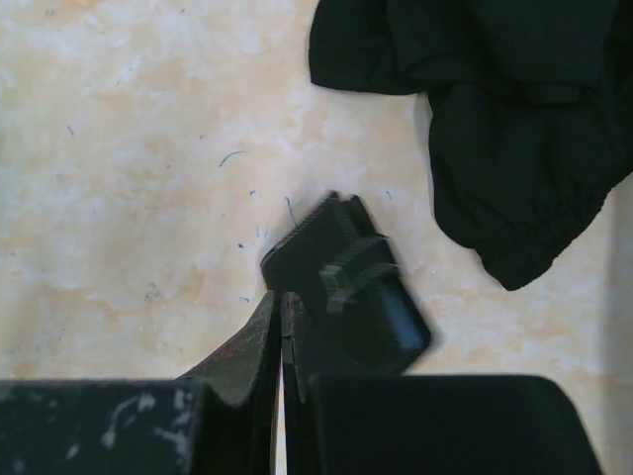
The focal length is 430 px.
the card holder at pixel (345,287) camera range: 0.220 metres
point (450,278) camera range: 0.287 metres
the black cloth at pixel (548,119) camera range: 0.249 metres
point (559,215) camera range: 0.268 metres
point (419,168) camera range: 0.294 metres
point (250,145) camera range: 0.281 metres
